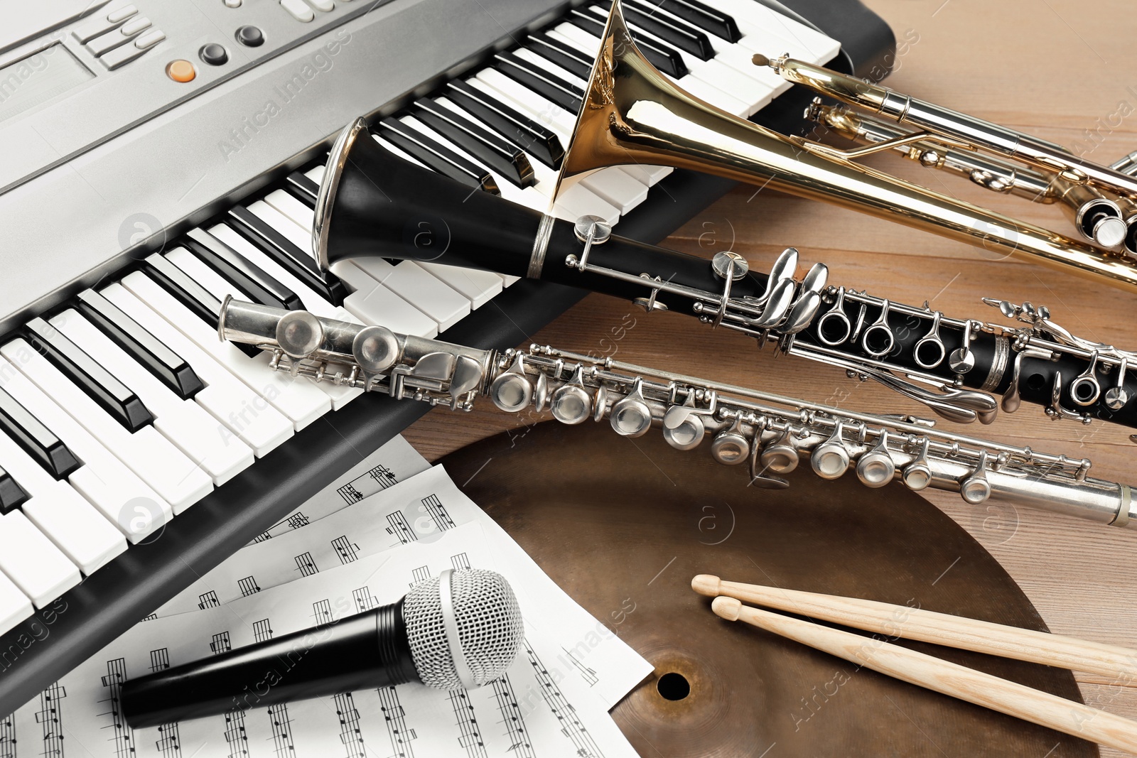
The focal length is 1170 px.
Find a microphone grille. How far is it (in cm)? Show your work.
Pixel: (473, 627)
Edge pixels: (415, 661), (512, 593)
Apparent size = √((512 - 415)² + (661 - 593)²) = 118 px
Physical size ≈ 5.1 cm
Distance = focal length × physical size / apparent size = 1170 × 5.1 / 118 = 50.6 cm
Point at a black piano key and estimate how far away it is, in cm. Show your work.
Pixel: (89, 375)
Edge pixels: (28, 323), (146, 424)
Apparent size = √((146 - 28)² + (424 - 323)²) = 155 px
Physical size ≈ 6.8 cm
Distance = focal length × physical size / apparent size = 1170 × 6.8 / 155 = 51.3 cm
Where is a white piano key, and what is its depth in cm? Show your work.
Pixel: (415, 291)
Edge pixels: (276, 191), (479, 305)
Apparent size = √((479 - 276)² + (305 - 191)²) = 233 px
Physical size ≈ 11.3 cm
Distance = focal length × physical size / apparent size = 1170 × 11.3 / 233 = 56.7 cm
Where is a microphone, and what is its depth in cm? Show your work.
Pixel: (349, 653)
Edge pixels: (124, 708), (520, 613)
Apparent size = √((520 - 124)² + (708 - 613)²) = 407 px
Physical size ≈ 17.8 cm
Distance = focal length × physical size / apparent size = 1170 × 17.8 / 407 = 51.2 cm
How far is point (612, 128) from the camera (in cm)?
59.6
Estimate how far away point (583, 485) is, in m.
0.584
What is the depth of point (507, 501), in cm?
58.0
